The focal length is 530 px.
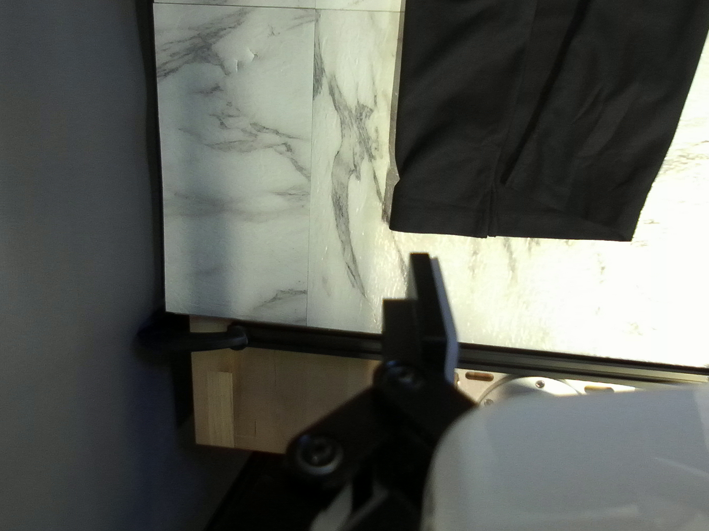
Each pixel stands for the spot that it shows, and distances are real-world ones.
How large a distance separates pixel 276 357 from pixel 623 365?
1.177 feet

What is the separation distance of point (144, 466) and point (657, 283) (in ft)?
1.856

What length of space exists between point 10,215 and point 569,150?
0.455 m

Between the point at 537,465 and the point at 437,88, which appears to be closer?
the point at 537,465

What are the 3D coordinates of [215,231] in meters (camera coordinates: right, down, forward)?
(-0.144, -0.035, 0.556)

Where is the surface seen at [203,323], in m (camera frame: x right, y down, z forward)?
(-0.166, 0.064, 0.587)

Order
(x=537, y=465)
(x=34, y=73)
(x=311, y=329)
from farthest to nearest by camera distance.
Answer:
(x=311, y=329), (x=34, y=73), (x=537, y=465)

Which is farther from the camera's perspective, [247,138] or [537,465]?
[247,138]

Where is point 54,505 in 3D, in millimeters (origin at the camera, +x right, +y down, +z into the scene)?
(-257, 206, 455)

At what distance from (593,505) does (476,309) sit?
1.583ft

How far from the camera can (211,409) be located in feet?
2.033

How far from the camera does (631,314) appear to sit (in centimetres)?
51.0

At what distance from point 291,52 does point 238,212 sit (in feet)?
0.534

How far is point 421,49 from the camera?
47.4cm

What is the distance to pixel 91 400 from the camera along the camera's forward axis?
0.493 m

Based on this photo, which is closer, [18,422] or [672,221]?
[18,422]

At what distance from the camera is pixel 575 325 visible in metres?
0.521

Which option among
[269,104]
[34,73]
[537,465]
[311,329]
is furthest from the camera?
[311,329]

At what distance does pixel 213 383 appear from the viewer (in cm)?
61.1

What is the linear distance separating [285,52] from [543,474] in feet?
1.637

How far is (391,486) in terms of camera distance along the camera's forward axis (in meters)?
0.103

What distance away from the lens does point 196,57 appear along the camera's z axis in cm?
51.6

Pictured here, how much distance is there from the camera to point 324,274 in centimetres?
54.9
